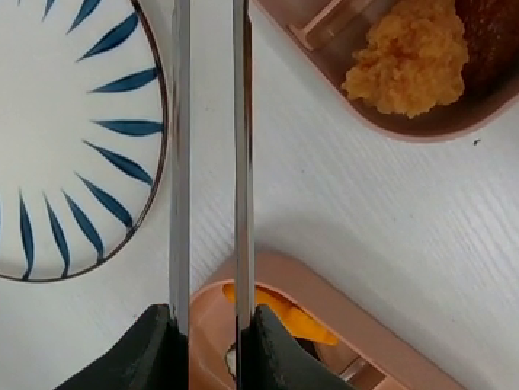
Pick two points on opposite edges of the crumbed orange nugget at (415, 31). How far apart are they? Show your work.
Physical size: about 3.2 cm
Edge pixels: (383, 18), (467, 54)
Size in the image = sqrt((467 - 383)^2 + (54 - 18)^2) = 91 px
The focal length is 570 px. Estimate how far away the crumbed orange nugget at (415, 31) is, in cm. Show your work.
Depth = focal length * physical size / size in the image = 570 * 3.2 / 91 = 20.0 cm
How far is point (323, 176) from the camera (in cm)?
27.4
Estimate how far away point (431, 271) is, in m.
0.272
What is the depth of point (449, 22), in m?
0.190
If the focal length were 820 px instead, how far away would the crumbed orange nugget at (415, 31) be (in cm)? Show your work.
Depth = focal length * physical size / size in the image = 820 * 3.2 / 91 = 28.8 cm
